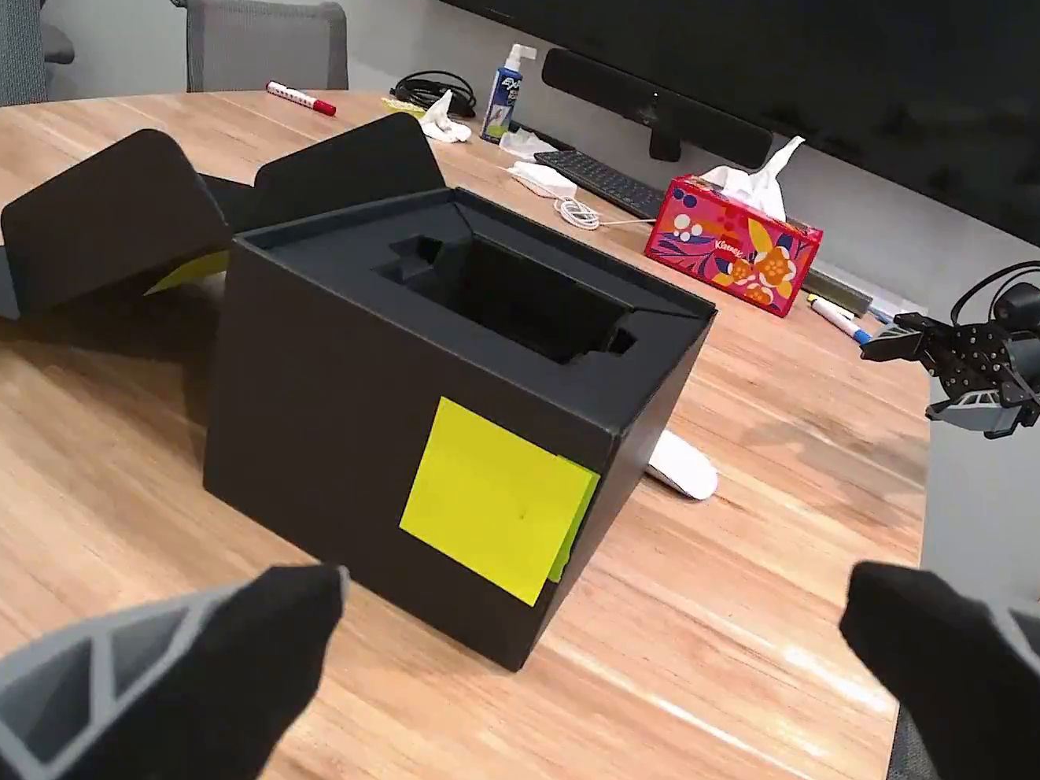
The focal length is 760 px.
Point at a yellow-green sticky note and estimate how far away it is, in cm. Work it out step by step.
Pixel: (496, 510)
Endpoints: (417, 466), (571, 543)
Size in pixels = √((571 − 417)² + (543 − 466)²) = 172 px
Actual size ≈ 8.1 cm
Distance = focal length × actual size ÷ size in pixels = 760 × 8.1 ÷ 172 = 35.8 cm
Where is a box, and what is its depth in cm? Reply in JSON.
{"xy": [326, 406], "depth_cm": 36.4}
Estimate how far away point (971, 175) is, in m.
1.270
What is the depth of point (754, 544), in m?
0.564
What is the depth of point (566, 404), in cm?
32.9
